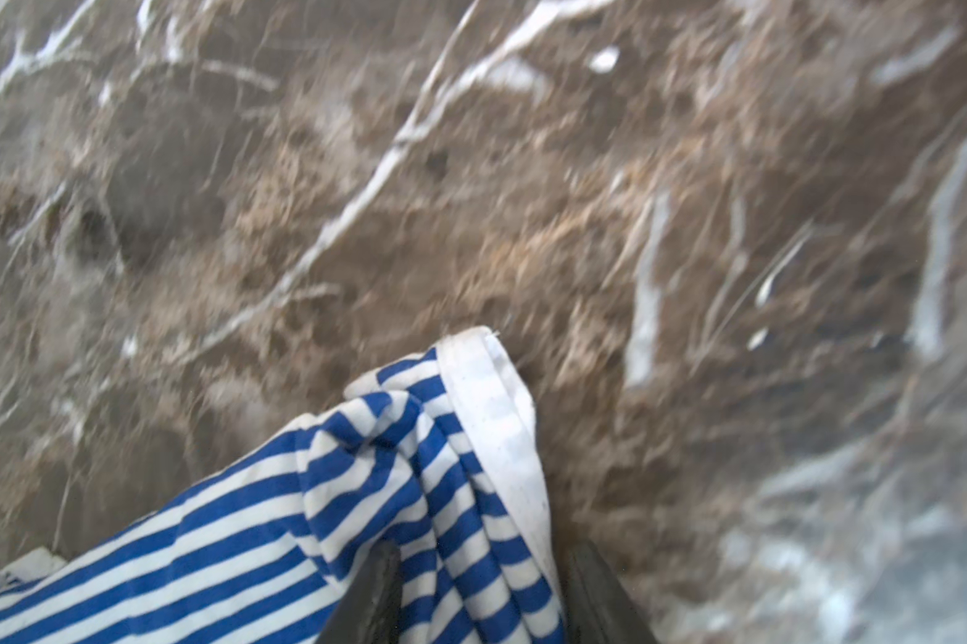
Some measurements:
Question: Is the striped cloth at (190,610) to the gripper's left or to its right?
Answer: left

